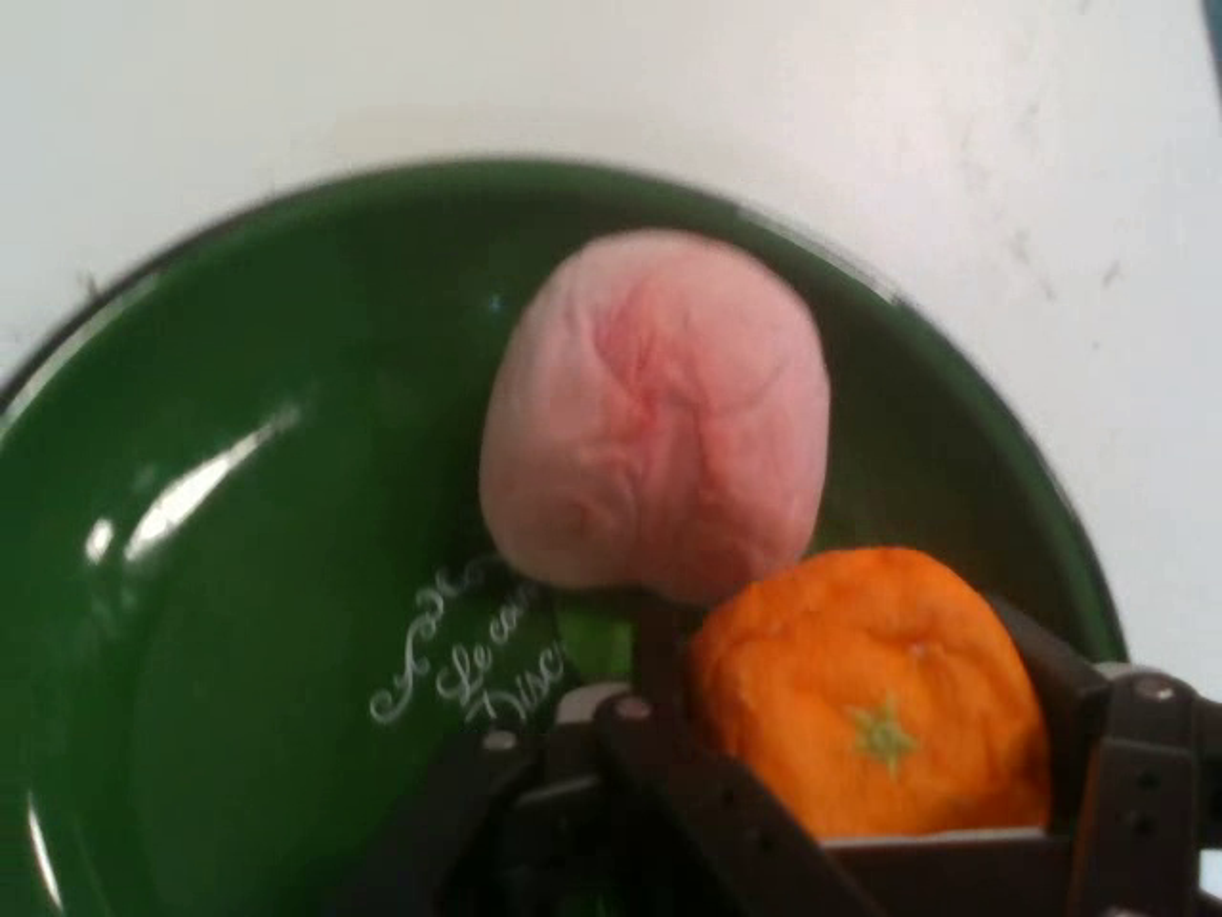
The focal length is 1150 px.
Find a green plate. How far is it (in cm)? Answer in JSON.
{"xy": [230, 629], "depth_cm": 22.9}
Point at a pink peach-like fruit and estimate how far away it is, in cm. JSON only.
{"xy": [653, 409], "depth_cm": 19.5}
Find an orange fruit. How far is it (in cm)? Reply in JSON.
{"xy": [869, 700], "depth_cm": 14.8}
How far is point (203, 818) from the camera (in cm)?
21.4
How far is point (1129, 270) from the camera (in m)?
0.297
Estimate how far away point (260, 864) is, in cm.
21.2
